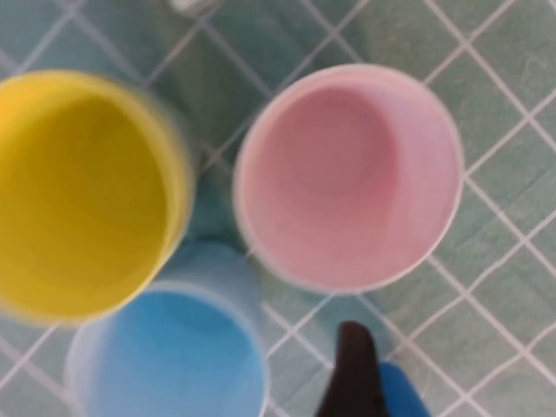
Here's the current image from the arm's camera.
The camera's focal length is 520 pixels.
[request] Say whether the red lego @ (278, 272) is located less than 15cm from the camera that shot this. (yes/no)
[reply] No red lego in view, so I can't say.
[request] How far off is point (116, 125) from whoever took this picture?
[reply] The camera is separated from point (116, 125) by 25.5cm.
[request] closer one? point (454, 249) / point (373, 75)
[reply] Of point (454, 249) and point (373, 75), the shallower in depth is point (373, 75).
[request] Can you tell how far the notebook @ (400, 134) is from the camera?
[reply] I'd need a view that shows the notebook, and this one doesn't.
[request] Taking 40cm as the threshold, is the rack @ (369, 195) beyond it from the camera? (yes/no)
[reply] This photo doesn't show any rack.
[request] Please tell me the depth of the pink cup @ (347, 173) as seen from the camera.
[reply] The pink cup @ (347, 173) is at a depth of 26.2cm.
